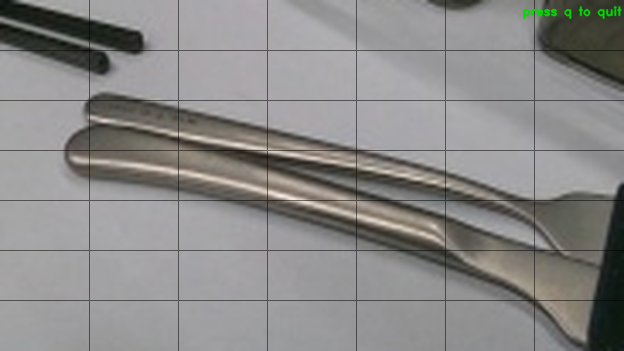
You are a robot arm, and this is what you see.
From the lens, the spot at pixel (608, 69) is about 0.22 m away.
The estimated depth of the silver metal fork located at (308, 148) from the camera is 0.21 m.
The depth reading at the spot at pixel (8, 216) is 0.19 m.
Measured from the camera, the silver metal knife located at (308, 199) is 0.20 m away.
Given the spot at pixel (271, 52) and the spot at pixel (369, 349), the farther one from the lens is the spot at pixel (271, 52).
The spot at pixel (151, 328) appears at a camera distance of 0.17 m.
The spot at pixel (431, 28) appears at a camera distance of 0.24 m.
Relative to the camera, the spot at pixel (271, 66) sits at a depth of 0.23 m.
